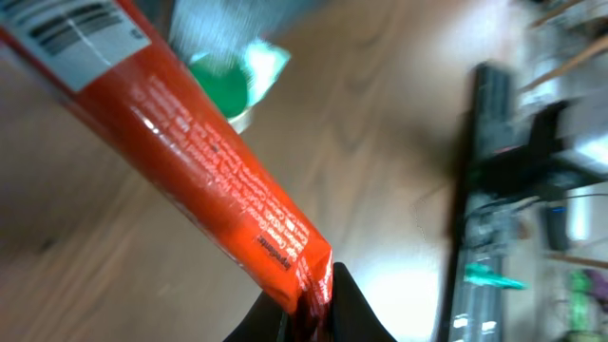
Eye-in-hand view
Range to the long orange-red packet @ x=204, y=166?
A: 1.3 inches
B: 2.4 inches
B
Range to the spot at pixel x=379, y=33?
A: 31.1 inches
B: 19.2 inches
B
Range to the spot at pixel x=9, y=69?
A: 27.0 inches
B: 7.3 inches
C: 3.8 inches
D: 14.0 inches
D
